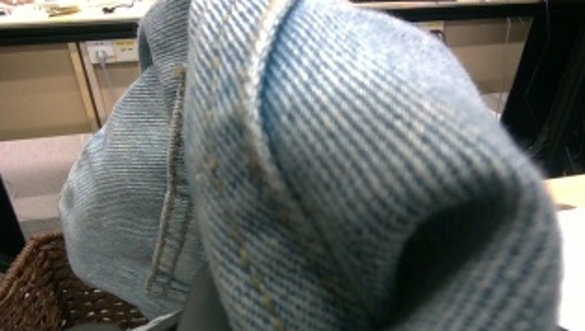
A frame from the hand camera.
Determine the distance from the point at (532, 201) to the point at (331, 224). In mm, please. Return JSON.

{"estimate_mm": 28}

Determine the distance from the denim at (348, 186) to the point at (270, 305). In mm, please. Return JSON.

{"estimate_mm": 24}

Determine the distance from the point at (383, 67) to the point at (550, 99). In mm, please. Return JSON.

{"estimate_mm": 1660}

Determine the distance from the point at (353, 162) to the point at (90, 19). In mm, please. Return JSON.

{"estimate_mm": 1225}

